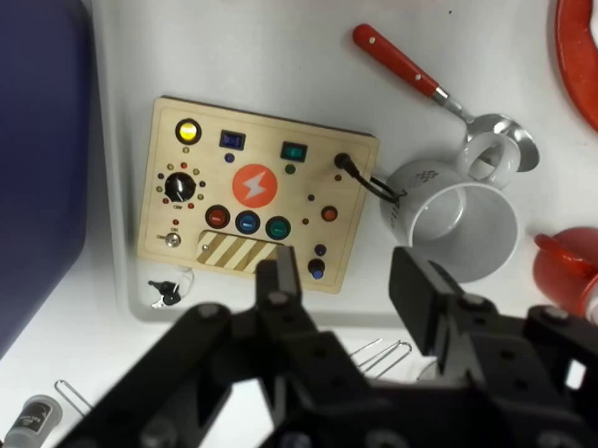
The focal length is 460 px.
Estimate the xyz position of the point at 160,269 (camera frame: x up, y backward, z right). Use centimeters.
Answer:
(-4.5, -44.9, -13.9)

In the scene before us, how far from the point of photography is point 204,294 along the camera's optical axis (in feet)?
1.502

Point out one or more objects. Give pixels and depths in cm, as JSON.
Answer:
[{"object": "knob", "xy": [180, 186], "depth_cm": 39.5}, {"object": "striped strip", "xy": [234, 251], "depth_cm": 41.4}]

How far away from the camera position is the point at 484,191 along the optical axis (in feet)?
1.187

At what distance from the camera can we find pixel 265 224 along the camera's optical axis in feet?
1.347

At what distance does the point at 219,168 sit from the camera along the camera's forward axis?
1.291 ft

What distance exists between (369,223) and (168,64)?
0.760 feet

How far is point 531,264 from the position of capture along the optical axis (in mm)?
456

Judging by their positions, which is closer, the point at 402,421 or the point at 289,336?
the point at 402,421

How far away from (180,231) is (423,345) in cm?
30.2

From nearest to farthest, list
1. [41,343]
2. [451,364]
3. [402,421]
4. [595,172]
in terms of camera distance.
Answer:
[402,421] → [451,364] → [595,172] → [41,343]

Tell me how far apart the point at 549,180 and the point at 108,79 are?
0.397 meters

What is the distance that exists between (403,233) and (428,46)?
16.2 cm

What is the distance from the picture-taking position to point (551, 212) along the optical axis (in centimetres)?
44.1

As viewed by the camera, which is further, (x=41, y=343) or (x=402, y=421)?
(x=41, y=343)

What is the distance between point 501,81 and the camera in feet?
1.325

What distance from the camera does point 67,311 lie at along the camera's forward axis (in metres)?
0.457

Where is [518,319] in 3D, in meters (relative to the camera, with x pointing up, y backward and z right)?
(-0.027, -0.134, 0.061)
